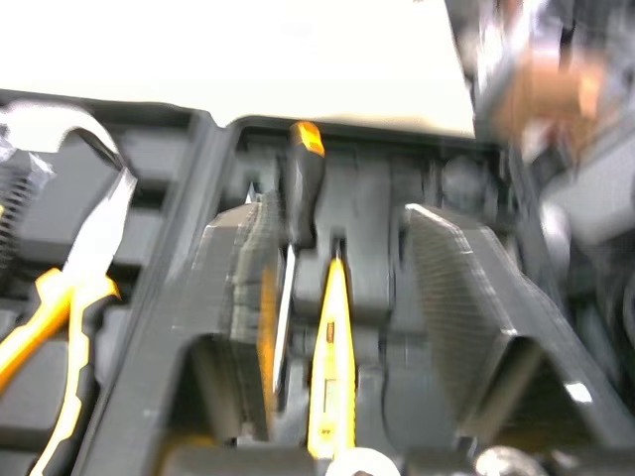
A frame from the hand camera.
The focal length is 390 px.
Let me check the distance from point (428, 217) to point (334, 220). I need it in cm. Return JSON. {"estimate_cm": 13.7}
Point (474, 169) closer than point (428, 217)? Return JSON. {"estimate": false}
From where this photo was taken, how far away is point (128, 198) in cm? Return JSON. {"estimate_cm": 22.6}
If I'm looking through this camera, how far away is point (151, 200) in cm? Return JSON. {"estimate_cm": 22.5}
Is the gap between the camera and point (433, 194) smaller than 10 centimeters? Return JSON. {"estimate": false}
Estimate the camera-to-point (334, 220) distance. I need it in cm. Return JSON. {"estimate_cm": 22.4}
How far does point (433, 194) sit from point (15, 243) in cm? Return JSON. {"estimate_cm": 23.6}
